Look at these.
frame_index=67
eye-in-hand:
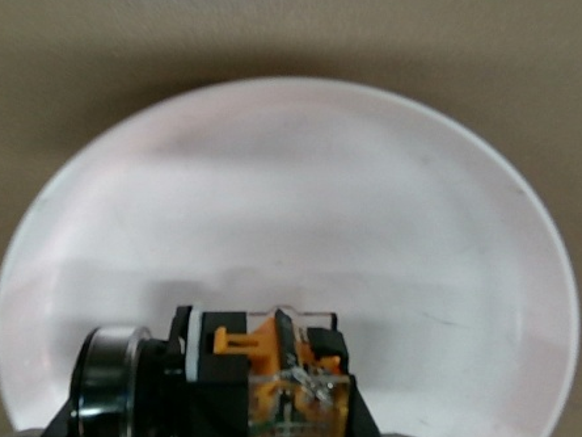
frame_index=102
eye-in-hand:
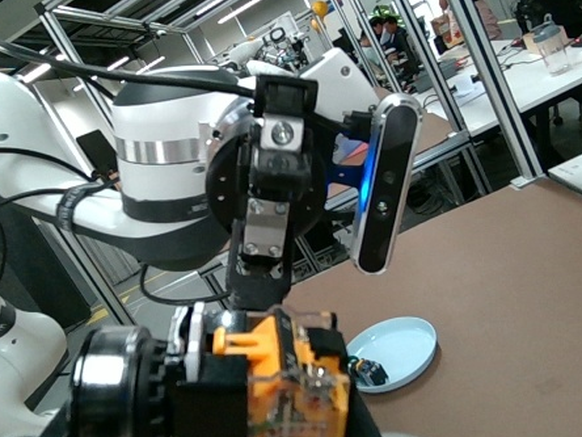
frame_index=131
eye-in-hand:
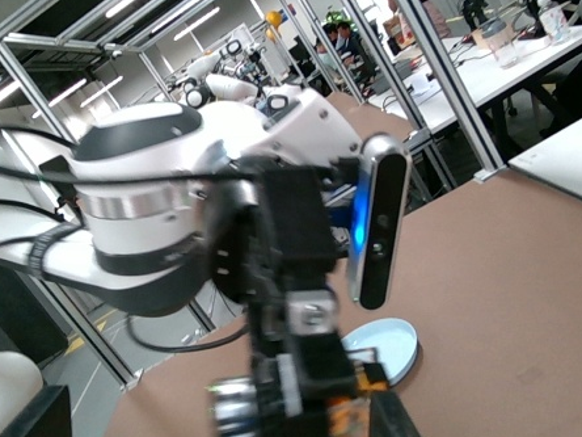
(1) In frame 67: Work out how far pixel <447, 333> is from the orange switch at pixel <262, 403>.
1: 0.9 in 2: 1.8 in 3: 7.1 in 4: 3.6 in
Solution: 4
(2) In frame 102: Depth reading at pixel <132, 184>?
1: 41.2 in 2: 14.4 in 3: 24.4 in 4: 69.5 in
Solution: 2
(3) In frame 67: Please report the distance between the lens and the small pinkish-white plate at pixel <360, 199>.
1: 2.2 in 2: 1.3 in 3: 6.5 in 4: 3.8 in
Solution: 3
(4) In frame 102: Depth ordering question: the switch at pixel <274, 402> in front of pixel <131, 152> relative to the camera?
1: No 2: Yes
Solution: 2
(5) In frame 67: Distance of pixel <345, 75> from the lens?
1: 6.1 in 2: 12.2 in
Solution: 1
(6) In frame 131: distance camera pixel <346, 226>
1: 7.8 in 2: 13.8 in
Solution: 2
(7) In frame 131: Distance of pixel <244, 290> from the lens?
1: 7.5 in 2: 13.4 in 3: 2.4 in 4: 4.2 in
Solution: 2
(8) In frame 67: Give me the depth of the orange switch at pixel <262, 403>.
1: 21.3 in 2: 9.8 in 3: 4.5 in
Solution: 3
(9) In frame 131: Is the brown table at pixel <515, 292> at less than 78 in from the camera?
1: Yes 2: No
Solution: 1
